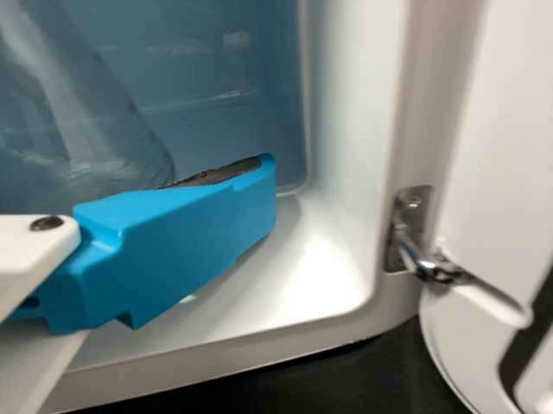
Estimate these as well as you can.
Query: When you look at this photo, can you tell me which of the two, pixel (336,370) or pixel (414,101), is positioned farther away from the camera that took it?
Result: pixel (336,370)
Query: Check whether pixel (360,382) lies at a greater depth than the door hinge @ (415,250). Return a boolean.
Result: true
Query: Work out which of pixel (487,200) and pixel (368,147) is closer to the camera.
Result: pixel (487,200)
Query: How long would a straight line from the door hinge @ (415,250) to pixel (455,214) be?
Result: 0.017 metres
